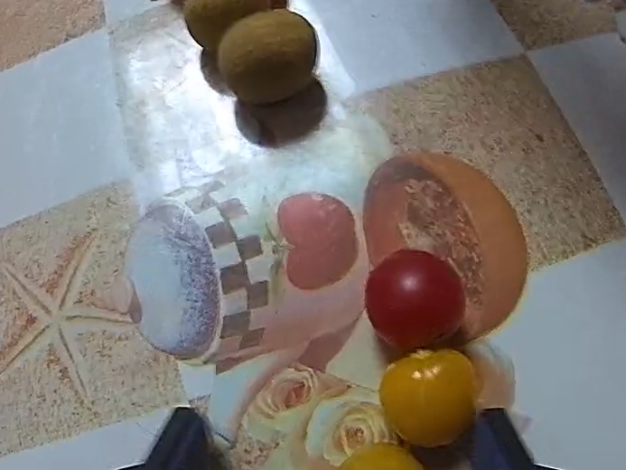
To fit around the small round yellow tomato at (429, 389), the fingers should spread twenty-one millimetres.
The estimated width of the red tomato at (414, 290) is twenty-two millimetres.
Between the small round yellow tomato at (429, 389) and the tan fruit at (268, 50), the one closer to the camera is the small round yellow tomato.
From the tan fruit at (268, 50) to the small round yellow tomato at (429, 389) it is ninety-four millimetres.
